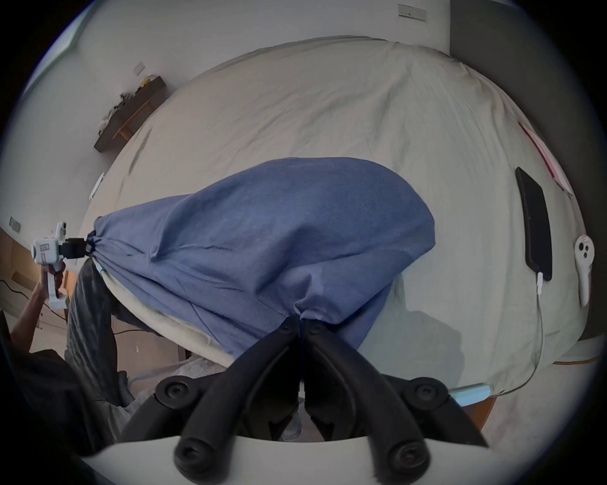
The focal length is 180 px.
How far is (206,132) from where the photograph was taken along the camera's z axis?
276mm

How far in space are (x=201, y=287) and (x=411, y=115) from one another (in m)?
0.344

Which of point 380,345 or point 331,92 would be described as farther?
point 331,92

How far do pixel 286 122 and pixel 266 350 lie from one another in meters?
0.272

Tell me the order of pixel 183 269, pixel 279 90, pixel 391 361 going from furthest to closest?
1. pixel 279 90
2. pixel 183 269
3. pixel 391 361

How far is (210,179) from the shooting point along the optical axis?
0.214 m

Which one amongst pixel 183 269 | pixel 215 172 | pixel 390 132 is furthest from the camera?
pixel 215 172

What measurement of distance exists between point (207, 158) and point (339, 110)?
0.704ft

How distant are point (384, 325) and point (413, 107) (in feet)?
1.024

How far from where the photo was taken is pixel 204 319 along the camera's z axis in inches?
5.27

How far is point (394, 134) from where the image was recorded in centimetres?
18.2

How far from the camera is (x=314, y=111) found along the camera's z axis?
22.4 cm

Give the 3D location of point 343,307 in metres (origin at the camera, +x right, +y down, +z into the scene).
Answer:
(0.025, 0.041, 0.108)

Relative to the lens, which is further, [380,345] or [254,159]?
[254,159]

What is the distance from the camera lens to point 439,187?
0.147m

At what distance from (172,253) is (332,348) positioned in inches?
7.22

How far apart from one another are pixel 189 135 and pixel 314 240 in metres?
0.383

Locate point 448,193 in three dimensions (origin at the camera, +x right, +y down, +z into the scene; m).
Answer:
(0.151, -0.051, 0.143)

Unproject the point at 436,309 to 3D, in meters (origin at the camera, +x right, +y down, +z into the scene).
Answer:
(0.109, 0.055, 0.115)

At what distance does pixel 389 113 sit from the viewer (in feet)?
0.648

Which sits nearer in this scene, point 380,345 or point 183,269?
point 380,345

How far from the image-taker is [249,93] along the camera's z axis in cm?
31.1

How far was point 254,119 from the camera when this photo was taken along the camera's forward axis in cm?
24.9
